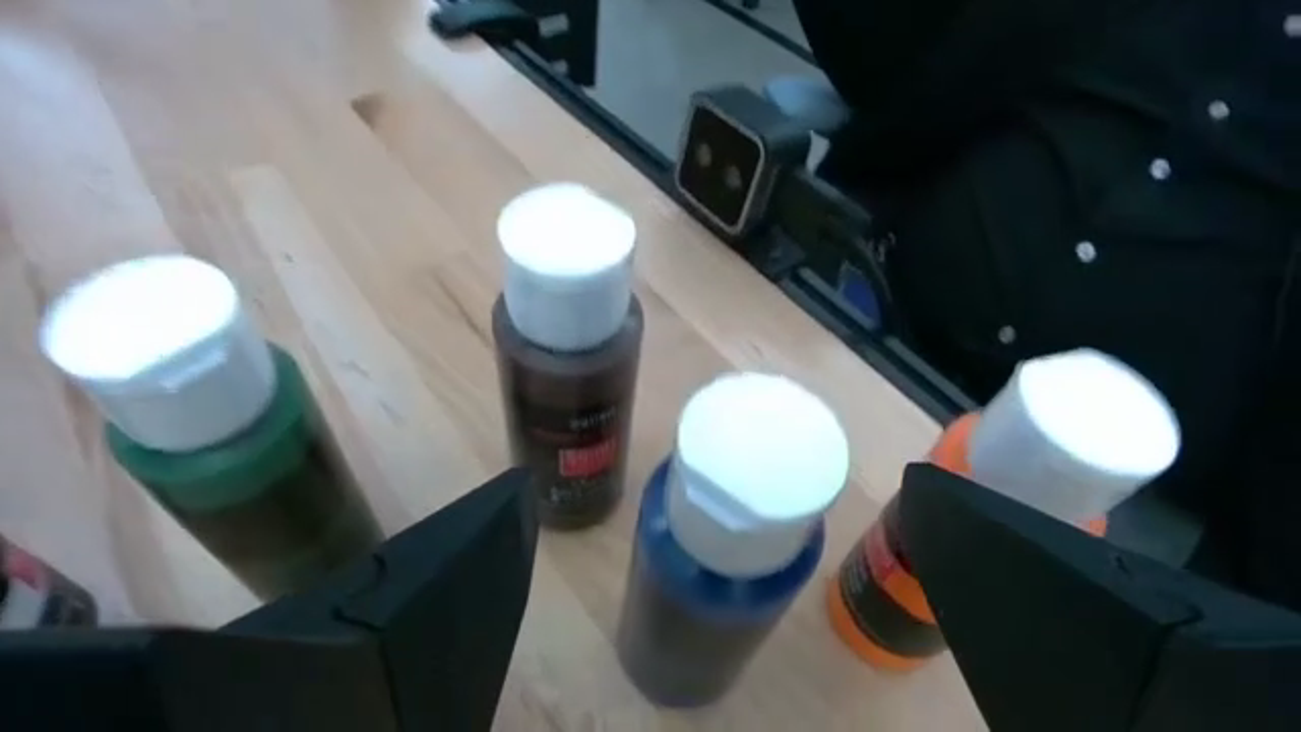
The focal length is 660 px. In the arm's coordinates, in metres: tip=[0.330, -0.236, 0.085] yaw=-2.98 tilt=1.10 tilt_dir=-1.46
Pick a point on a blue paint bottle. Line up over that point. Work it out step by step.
Blue paint bottle: pixel (747, 484)
Where the gripper would land: (716, 488)
Error right in the image ≈ 0.002 m
Error up in the image ≈ -0.007 m
Image right, in the arm's axes = (cos(yaw), sin(yaw)) = (cos(-2.98), sin(-2.98)) = (-0.987, -0.161)
Image up, in the arm's axes = (-sin(yaw), cos(yaw)) = (0.161, -0.987)
Move = error right * image right + error up * image up = 0.002 * (-0.987, -0.161) + (-0.007) * (0.161, -0.987) = (-0.003, 0.007) m
New position = tip + move = (0.330, -0.236) + (-0.003, 0.007) = (0.327, -0.229) m
Distance to move = sqrt((-0.003)^2 + 0.007^2) = 0.008 m
Already lined up (within 0.02 m)? 0.008 < 0.02, so yes
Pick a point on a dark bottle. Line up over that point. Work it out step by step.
Dark bottle: pixel (566, 308)
Where the gripper would land: (716, 488)
Error right in the image ≈ -0.029 m
Error up in the image ≈ 0.035 m
Image right, in the arm's axes = (cos(yaw), sin(yaw)) = (cos(-2.98), sin(-2.98)) = (-0.987, -0.161)
Image up, in the arm's axes = (-sin(yaw), cos(yaw)) = (0.161, -0.987)
Move = error right * image right + error up * image up = -0.029 * (-0.987, -0.161) + 0.035 * (0.161, -0.987) = (0.034, -0.030) m
New position = tip + move = (0.330, -0.236) + (0.034, -0.030) = (0.364, -0.266) m
Distance to move = sqrt(0.034^2 + (-0.030)^2) = 0.045 m
Already lined up (within 0.02 m)? 0.045 >= 0.02, so no
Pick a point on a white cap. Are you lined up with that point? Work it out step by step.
White cap: pixel (151, 336)
Where the gripper would land: (716, 488)
Error right in the image ≈ -0.093 m
Error up in the image ≈ 0.014 m
Image right, in the arm's axes = (cos(yaw), sin(yaw)) = (cos(-2.98), sin(-2.98)) = (-0.987, -0.161)
Image up, in the arm's axes = (-sin(yaw), cos(yaw)) = (0.161, -0.987)
Move = error right * image right + error up * image up = -0.093 * (-0.987, -0.161) + 0.014 * (0.161, -0.987) = (0.094, 0.001) m
New position = tip + move = (0.330, -0.236) + (0.094, 0.001) = (0.424, -0.235) m
Distance to move = sqrt(0.094^2 + 0.001^2) = 0.094 m
Lined up (within 0.02 m)? 0.094 >= 0.02, so no
